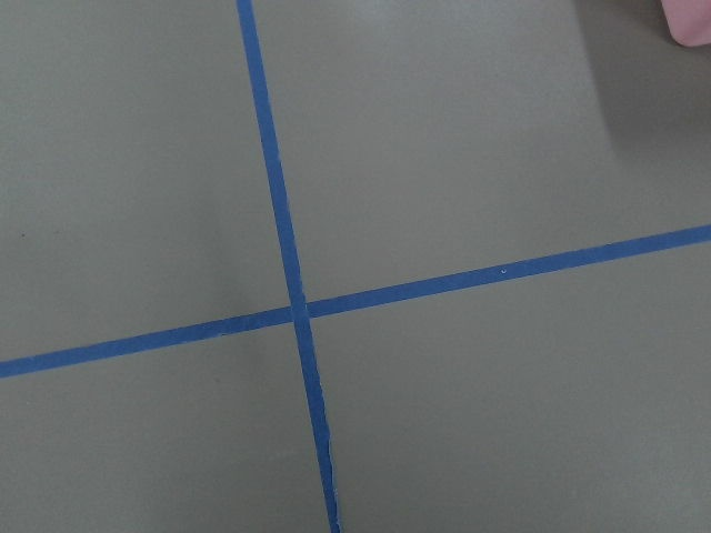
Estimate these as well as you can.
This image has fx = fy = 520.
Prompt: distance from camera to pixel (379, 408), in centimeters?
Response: 31.4 centimeters, roughly.

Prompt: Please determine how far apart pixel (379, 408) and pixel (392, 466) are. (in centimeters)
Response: Roughly 3.5 centimeters in a straight line.

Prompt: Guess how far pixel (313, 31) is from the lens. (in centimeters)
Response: Close to 34.5 centimeters.

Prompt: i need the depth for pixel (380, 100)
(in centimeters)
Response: I'd estimate 33.9 centimeters.

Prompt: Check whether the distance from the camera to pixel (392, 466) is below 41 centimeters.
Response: yes

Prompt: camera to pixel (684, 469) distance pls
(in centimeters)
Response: About 30.7 centimeters from the camera.

